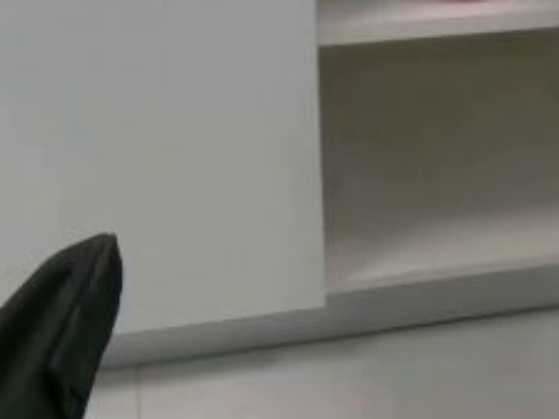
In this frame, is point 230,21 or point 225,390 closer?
point 230,21

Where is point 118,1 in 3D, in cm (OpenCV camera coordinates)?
(-11.3, -14.9, 63.6)

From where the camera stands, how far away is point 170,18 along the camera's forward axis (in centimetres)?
64.8

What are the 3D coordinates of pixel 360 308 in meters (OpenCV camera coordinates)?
(0.095, 0.113, 0.925)

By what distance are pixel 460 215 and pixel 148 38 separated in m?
0.429

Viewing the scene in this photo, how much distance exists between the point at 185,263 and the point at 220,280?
0.040 m

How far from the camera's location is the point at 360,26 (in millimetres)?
692

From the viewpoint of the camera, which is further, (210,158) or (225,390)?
(225,390)

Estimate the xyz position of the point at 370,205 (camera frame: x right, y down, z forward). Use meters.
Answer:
(0.108, -0.003, 0.946)

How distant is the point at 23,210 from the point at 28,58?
14.3 cm

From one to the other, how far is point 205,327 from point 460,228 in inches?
11.93

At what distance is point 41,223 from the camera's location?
747 mm

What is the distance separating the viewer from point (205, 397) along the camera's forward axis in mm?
892

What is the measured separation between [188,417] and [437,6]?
19.20 inches

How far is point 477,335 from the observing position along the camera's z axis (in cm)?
92.7

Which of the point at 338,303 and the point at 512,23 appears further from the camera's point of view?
the point at 338,303

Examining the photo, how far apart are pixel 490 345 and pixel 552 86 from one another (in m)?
0.363

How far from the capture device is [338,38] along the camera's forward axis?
69.5cm

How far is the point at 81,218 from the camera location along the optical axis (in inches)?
29.40

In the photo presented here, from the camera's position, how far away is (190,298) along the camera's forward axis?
814mm

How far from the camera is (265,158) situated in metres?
0.734
